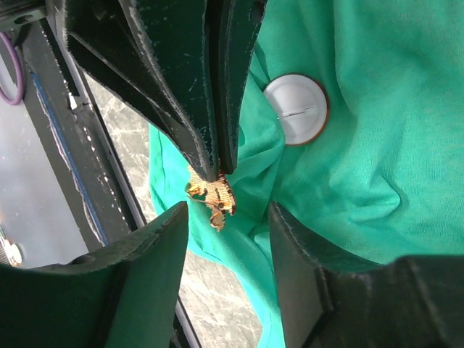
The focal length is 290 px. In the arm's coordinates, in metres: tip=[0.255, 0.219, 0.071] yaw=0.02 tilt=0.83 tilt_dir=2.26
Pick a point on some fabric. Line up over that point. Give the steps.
Fabric: pixel (374, 185)
Where the gripper would land: (227, 207)
Gap right in the image ≈ 0.061 m
Gap up in the image ≈ 0.012 m
Image right, in the arm's axes = (cos(yaw), sin(yaw)) = (cos(0.02), sin(0.02)) = (1.000, 0.020)
Image up, in the arm's axes = (-sin(yaw), cos(yaw)) = (-0.020, 1.000)
Move = gap right * image right + gap up * image up = 0.061 * (1.000, 0.020) + 0.012 * (-0.020, 1.000) = (0.061, 0.013) m
New position = tip + move = (0.255, 0.219) + (0.061, 0.013) = (0.316, 0.232) m
Length of the move = sqrt(0.061^2 + 0.013^2) = 0.062 m
Lined up to begin with (within 0.02 m)? 0.062 >= 0.02, so no
